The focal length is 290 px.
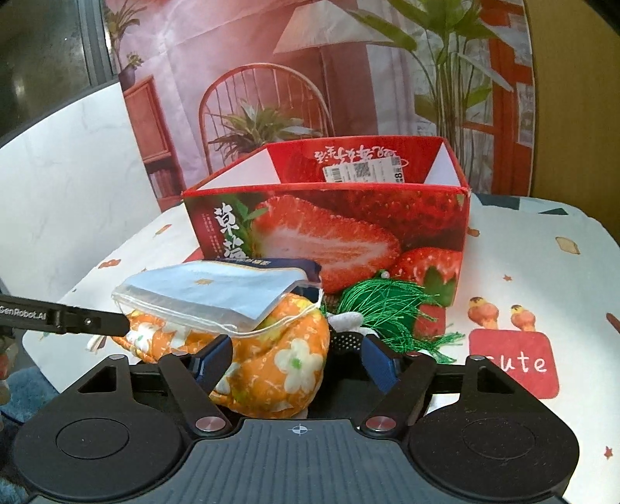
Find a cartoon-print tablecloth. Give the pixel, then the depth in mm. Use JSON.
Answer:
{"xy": [543, 271], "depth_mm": 288}

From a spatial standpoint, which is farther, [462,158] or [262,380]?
[462,158]

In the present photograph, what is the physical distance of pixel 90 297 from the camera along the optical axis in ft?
1.40

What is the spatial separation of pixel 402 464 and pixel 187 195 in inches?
13.30

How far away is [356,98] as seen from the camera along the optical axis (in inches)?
24.08

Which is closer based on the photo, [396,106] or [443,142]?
[443,142]

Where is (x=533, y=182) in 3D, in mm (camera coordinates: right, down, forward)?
(591, -230, 530)

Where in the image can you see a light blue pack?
(217, 295)

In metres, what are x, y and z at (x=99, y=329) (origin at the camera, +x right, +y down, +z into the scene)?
(-0.139, 0.039, 0.164)

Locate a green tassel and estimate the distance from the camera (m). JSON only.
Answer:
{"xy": [388, 306], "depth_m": 0.244}

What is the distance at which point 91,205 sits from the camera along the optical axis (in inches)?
41.61

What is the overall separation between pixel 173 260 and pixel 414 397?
1.560 ft

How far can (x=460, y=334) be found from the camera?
0.25 m

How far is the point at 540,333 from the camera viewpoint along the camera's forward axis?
0.22m

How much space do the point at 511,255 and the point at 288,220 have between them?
31.1 cm

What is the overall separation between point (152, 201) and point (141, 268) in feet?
3.07

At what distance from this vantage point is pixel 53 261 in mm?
984

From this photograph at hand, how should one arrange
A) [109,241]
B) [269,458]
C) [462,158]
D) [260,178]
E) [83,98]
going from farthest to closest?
[109,241]
[83,98]
[462,158]
[260,178]
[269,458]

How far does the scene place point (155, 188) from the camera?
1.05 meters

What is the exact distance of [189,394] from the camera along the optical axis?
68mm

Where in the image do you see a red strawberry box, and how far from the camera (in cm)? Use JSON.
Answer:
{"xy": [329, 233], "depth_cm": 27.9}
